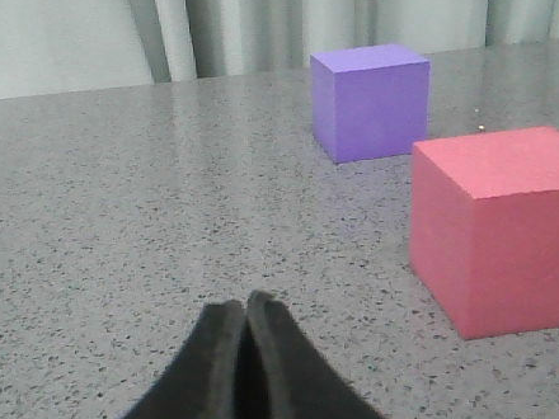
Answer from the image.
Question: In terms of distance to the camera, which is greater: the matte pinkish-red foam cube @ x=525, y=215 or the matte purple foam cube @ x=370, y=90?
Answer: the matte purple foam cube

